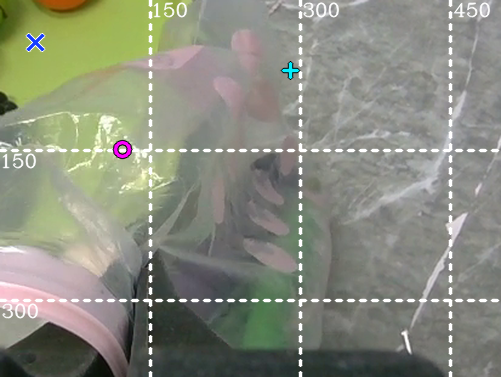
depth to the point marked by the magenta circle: 0.156 m
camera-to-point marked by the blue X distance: 0.473 m
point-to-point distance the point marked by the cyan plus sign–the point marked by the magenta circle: 0.343 m
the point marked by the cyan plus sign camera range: 0.478 m
